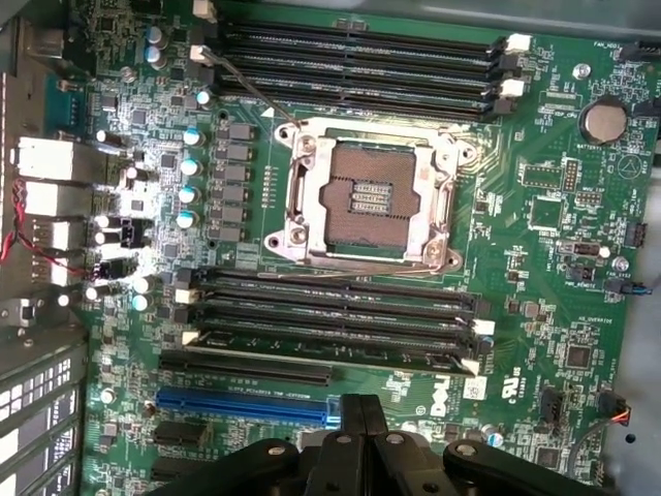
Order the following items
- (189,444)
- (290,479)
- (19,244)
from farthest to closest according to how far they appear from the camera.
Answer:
(189,444) > (19,244) > (290,479)

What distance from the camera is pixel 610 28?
0.194m

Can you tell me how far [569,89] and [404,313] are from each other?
0.467 ft

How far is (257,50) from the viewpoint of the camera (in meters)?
0.201

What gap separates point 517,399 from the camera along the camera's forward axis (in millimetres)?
219

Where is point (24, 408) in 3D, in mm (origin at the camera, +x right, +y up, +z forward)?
(-134, -69, 177)

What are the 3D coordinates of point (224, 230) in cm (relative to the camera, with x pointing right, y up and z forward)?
(-5.4, 1.1, 20.8)

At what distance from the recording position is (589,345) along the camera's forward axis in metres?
0.216

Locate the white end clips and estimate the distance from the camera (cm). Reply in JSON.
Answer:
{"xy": [484, 327], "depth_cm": 19.8}

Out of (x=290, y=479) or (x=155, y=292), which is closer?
(x=290, y=479)

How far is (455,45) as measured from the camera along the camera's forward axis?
0.658ft

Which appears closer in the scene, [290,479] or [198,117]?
[290,479]

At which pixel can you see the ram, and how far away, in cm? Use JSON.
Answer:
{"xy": [331, 350], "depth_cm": 20.0}

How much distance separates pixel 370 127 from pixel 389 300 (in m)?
0.089

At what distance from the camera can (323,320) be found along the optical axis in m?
0.213

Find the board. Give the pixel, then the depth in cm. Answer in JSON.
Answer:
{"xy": [517, 269], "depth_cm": 21.3}

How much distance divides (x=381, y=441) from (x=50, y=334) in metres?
0.188

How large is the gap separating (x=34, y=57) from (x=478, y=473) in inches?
9.36

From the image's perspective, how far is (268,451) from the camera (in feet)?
0.320

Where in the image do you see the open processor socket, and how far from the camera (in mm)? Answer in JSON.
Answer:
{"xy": [367, 196], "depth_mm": 210}

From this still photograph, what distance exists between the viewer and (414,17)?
20.1 centimetres
